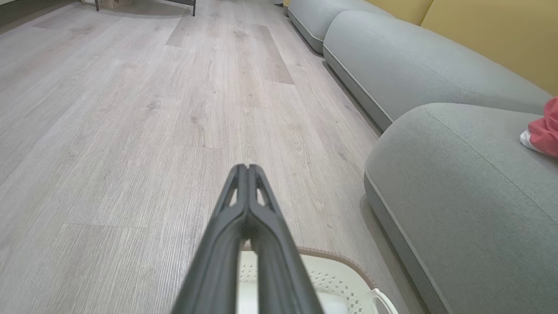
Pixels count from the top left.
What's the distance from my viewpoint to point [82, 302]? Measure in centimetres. 44.2 cm
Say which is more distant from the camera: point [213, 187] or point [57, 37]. Point [57, 37]
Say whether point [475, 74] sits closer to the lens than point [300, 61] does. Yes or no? Yes
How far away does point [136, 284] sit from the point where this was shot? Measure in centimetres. 48.8 cm
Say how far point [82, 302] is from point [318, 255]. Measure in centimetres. 43.2 cm
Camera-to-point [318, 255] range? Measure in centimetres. 46.9 cm
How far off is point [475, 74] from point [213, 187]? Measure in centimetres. 94.2 cm
